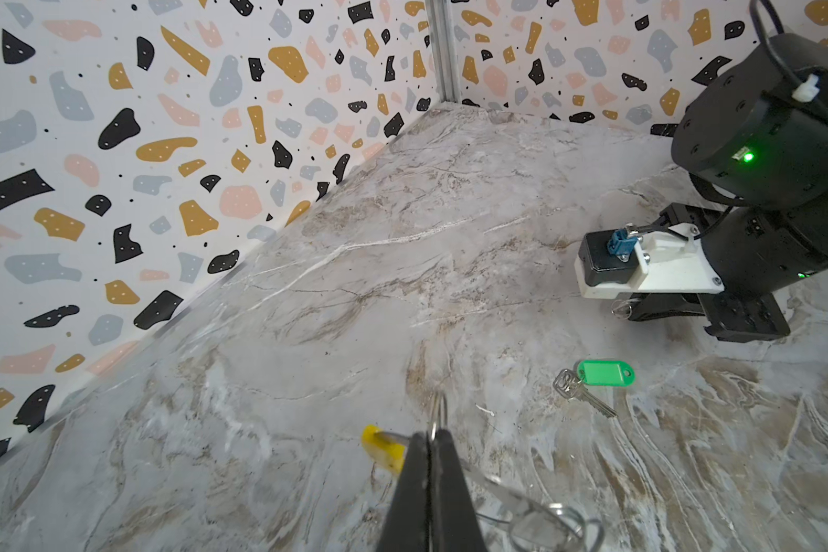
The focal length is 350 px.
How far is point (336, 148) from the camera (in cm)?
63.5
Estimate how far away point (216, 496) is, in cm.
31.6
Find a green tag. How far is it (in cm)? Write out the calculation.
Position in the image: (596, 371)
Edge pixels: (577, 372), (635, 374)
Apparent size = √((635 - 577)² + (374 - 372)²) = 58 px
True size ≈ 5.0 cm
Distance = focal length · true size / apparent size = 350 · 5.0 / 58 = 30.2 cm
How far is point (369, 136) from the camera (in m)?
0.684
